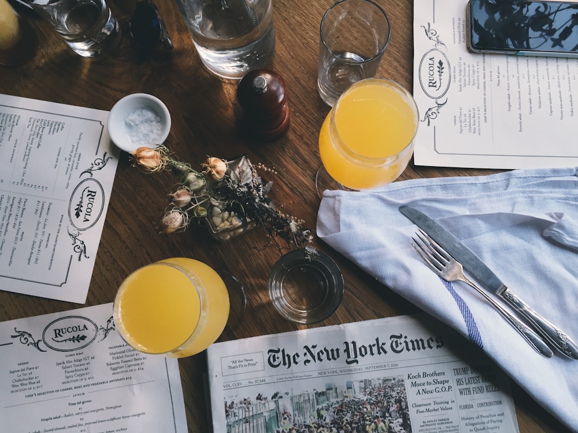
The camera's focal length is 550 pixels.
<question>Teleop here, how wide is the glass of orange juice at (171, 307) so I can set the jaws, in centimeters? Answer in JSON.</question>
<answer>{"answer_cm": 9.9}</answer>
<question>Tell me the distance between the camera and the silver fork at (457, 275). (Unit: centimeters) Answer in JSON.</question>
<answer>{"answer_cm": 60.0}</answer>
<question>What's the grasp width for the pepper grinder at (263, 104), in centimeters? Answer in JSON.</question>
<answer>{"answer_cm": 4.6}</answer>
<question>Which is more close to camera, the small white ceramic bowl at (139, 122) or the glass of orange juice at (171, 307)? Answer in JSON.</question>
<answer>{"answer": "glass of orange juice"}</answer>
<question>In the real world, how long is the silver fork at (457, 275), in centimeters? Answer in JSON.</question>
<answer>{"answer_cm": 20.1}</answer>
